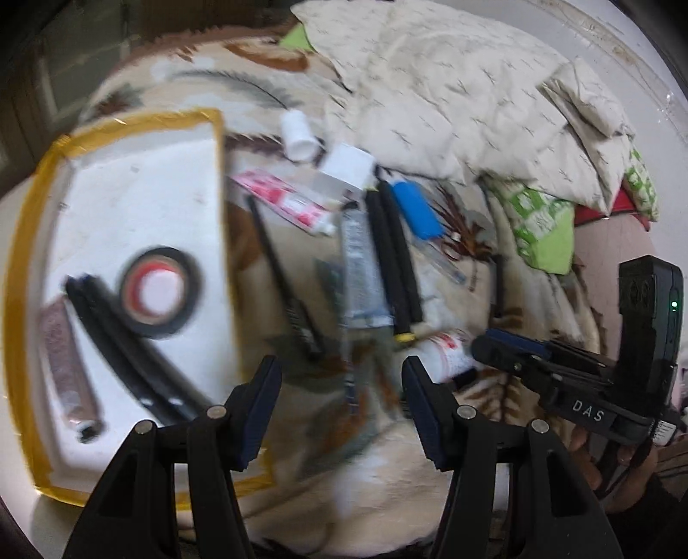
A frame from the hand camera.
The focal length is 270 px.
Input: What's the distance from my viewpoint to the red-and-white tube at [447, 353]?
Output: 17 cm.
Input: Which is the far one, the cream quilt at [473, 95] or the black tape roll at [160, 291]?
Output: The cream quilt.
Input: Could you estimate how far the white bottle at [299, 136] is from the camera?
Output: 22 cm.
Input: Tell me the distance from the viewpoint to the pink tube at [284, 202].
Output: 20 cm.
Input: Find the distance between the white box at [346, 170] and the camera.
Output: 22 cm.
Input: Is the silver tube at [363, 267] more than 30 cm from where the picture was taken? (Y/N)
Output: N.
Input: Which of the surface at [117, 253] and the green patterned cloth at [542, 228] is the camera farther from?
Output: The green patterned cloth at [542, 228].
Input: Judging by depth only, is the surface at [143, 194] nearer to the viewer than the blue battery at [416, 209]? (Y/N)
Output: Y.
